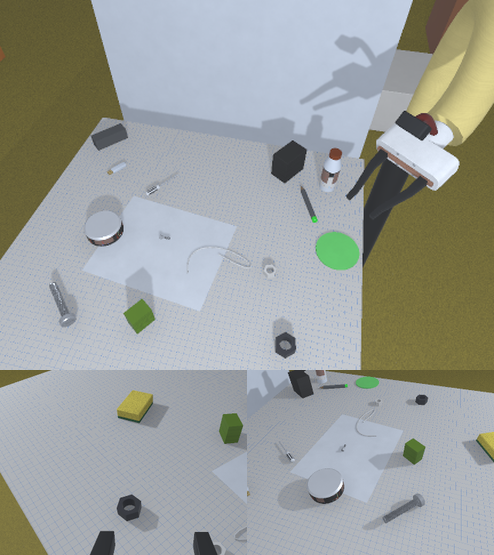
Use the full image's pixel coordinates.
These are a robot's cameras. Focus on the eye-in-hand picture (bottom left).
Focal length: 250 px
The camera is separated from the point at <179, 509> by 44.6 centimetres.
Out of the block located at <231, 428> and the sponge located at <135, 406>, the one further from the camera is the sponge.
The picture puts the point at <205, 404> at a depth of 65.3 centimetres.
As far as I can tell, the nut located at <127, 502> is 45.9 centimetres from the camera.
Measured from the camera, the point at <232, 428> is 51.4 centimetres away.
